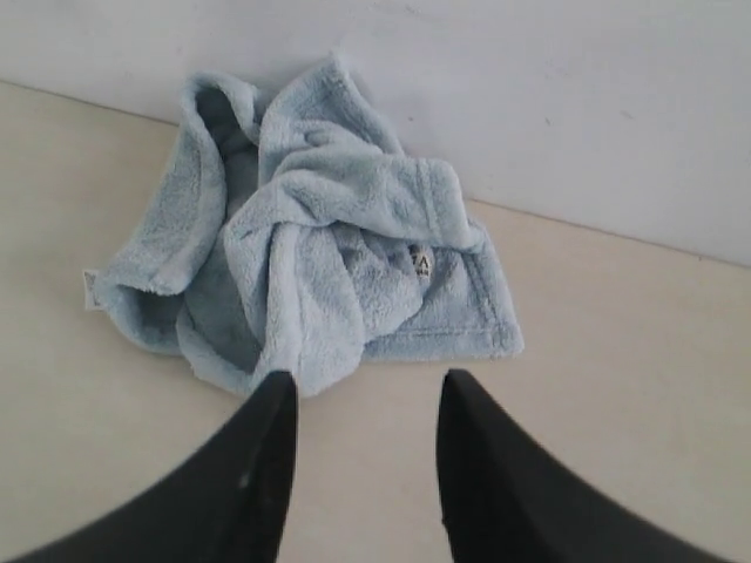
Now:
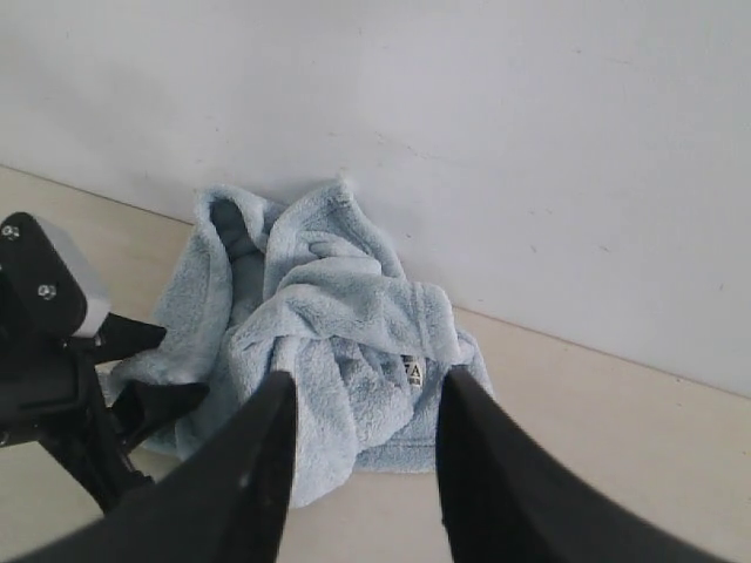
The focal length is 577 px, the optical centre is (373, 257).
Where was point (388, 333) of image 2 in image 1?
[392, 214]
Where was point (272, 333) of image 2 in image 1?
[269, 220]
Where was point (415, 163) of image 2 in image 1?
[415, 30]
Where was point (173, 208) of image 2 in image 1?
[159, 109]
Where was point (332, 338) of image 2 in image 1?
[333, 226]
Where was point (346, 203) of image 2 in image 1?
[342, 83]
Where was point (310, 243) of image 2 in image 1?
[305, 133]
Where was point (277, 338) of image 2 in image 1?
[275, 225]
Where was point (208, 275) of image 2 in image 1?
[199, 172]
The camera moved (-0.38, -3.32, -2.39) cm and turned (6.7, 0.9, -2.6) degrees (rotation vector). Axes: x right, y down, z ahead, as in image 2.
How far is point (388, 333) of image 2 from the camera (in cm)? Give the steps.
Match in image 1: (392, 214)
Lens distortion: small
Without the rotation = (392, 214) rotated by (-6.7, -0.9, 2.6) degrees = (383, 282)
Shift in y = 282 − 333 = -51 px
Pixels from centre = 282 − 257 = 25 px
Depth = (focal length × move down − pixels from centre × move ahead) / shift = (577 × (-3.32) − 25 × (-2.39)) / (-51) = (-1915.64 − (-59.75)) / (-51) = -1855.89 / (-51) = 36.4 cm
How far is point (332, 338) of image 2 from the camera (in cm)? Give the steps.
Match in image 1: (333, 226)
Lens distortion: small
Without the rotation = (333, 226) rotated by (-6.7, -0.9, 2.6) degrees = (324, 292)
Shift in y = 292 − 338 = -46 px
Pixels from centre = 292 − 257 = 35 px
Depth = (focal length × move down − pixels from centre × move ahead) / shift = (577 × (-3.32) − 35 × (-2.39)) / (-46) = (-1915.64 − (-83.65)) / (-46) = -1831.99 / (-46) = 39.8 cm
